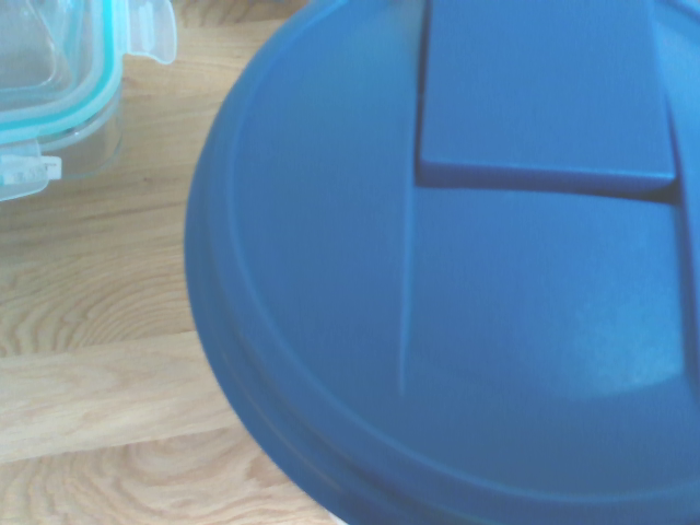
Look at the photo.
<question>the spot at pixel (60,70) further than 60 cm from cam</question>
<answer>no</answer>
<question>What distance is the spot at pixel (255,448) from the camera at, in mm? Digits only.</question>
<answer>316</answer>
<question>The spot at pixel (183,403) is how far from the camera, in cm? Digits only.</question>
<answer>32.4</answer>
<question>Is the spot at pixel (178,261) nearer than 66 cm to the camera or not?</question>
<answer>yes</answer>
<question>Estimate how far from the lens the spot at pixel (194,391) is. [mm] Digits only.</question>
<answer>327</answer>
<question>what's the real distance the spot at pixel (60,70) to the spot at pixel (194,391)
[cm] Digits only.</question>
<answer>17.4</answer>
